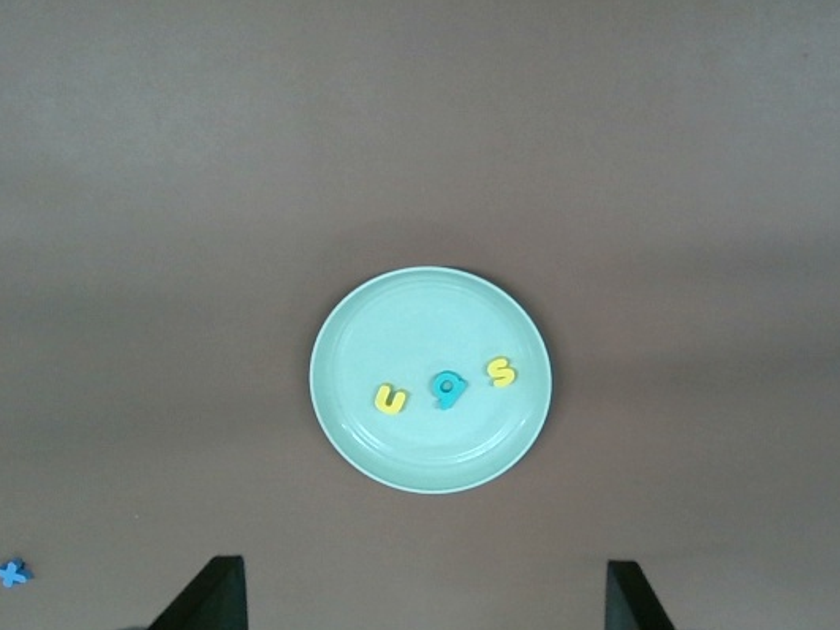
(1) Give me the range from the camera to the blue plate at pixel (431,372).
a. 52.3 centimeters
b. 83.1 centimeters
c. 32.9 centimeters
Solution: a.
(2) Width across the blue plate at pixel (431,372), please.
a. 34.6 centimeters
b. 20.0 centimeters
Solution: b.
